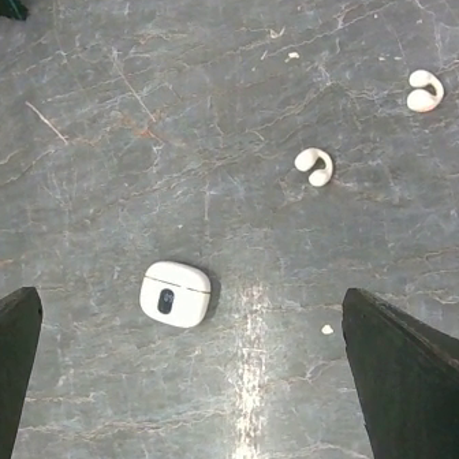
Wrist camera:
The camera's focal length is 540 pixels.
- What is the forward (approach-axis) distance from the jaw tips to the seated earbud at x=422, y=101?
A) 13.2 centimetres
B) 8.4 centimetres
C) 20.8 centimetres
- C
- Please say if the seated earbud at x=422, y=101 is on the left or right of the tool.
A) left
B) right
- B
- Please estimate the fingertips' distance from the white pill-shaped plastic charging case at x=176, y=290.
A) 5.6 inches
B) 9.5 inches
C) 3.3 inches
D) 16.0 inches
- B
